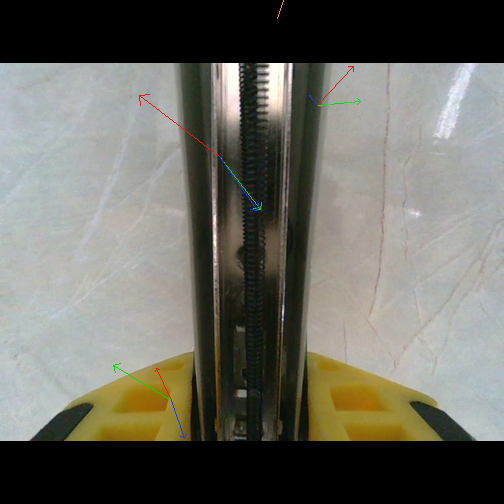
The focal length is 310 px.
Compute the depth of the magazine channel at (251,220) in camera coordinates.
Somewhere near 0.049 m.

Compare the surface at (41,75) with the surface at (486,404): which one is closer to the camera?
Looks like the surface at (41,75).

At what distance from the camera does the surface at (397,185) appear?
Around 0.087 m.

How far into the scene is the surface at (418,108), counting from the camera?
0.079 m.

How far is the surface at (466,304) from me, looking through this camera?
That's 0.103 m.

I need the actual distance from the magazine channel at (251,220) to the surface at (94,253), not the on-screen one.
Somewhere around 0.073 m.

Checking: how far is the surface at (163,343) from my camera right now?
Roughly 0.116 m.

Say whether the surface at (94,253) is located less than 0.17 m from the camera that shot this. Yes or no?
yes

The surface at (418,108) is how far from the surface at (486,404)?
About 0.119 m.

